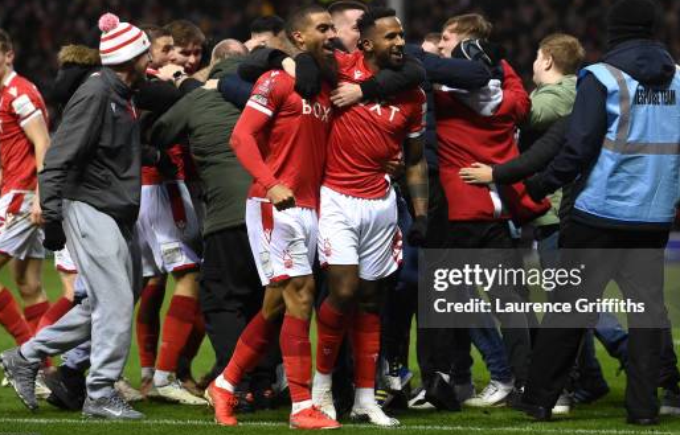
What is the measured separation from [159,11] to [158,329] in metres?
54.6

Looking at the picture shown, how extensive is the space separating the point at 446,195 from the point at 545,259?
94 centimetres

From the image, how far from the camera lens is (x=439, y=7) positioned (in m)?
74.3

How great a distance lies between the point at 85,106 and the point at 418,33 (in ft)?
183

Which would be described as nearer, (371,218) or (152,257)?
(371,218)

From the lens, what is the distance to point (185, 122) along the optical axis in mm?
18811

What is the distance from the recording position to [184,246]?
64.8ft

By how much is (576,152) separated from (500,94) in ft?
6.61

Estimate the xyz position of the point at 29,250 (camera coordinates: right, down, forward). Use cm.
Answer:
(-228, 24, 2233)

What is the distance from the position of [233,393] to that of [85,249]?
118cm

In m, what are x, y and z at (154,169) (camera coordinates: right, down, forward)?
(-1.22, -0.31, 19.88)

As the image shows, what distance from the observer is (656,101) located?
16728 mm

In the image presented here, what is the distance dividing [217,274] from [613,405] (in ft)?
8.75

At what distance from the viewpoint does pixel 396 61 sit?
1651cm

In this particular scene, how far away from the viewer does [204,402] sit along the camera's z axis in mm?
18914

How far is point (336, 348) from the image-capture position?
54.2 ft

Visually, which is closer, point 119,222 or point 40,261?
point 119,222

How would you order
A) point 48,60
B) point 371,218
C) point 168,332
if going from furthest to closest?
point 48,60, point 168,332, point 371,218

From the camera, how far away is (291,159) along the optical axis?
16312 millimetres

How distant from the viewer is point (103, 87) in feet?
56.5

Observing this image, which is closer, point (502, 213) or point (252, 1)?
point (502, 213)

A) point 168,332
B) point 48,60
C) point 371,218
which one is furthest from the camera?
point 48,60

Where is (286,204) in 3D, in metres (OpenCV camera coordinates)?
(-0.27, -0.07, 15.55)
